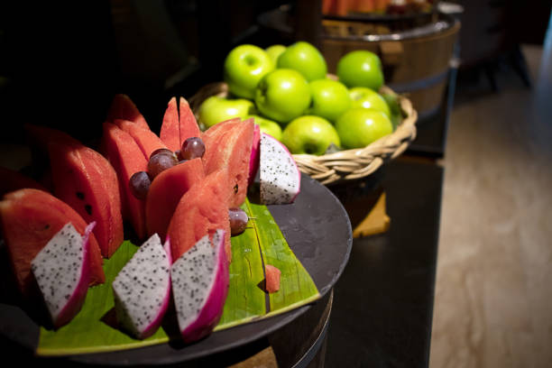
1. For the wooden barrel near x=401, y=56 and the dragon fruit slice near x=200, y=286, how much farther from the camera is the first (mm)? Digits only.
772
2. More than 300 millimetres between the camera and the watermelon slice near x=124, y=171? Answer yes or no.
Yes
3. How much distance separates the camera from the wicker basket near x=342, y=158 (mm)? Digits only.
825
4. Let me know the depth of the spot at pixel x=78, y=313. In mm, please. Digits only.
585
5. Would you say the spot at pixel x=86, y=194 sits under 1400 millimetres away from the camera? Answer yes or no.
Yes
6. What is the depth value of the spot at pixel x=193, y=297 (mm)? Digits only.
558
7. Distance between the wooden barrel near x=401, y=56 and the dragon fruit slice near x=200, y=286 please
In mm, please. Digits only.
926
